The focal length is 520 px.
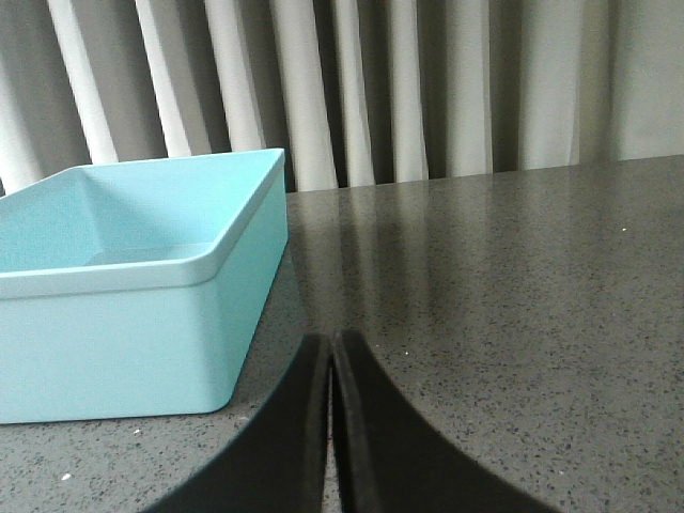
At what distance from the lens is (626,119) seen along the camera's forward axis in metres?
0.736

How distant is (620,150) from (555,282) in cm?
42.2

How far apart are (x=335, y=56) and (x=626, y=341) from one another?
0.554 metres

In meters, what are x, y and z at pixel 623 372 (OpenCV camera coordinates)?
(0.168, 0.084, 0.317)

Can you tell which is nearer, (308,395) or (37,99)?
(308,395)

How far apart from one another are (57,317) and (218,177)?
30.6cm

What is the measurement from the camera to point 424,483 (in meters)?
0.063

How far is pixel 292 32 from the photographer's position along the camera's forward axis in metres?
0.722

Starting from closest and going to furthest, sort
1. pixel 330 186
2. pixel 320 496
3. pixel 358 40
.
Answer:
pixel 320 496, pixel 358 40, pixel 330 186

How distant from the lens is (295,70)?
74.0 cm

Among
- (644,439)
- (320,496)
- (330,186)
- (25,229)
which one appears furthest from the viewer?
(330,186)

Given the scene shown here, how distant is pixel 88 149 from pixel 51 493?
64.3 centimetres

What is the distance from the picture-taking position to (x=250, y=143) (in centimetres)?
77.1

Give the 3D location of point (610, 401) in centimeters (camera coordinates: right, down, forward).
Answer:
(15.0, 9.4, 29.6)

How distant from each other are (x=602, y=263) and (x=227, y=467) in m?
0.456

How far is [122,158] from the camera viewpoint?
2.567 feet

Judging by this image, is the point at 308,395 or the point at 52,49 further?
the point at 52,49

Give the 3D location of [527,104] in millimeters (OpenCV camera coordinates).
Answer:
(257, -179, 735)

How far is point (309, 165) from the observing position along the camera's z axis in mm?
787

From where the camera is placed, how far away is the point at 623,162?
73.7 centimetres

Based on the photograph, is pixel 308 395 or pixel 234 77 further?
pixel 234 77

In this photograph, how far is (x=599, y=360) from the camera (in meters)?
0.330

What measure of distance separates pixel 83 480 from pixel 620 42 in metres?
0.767
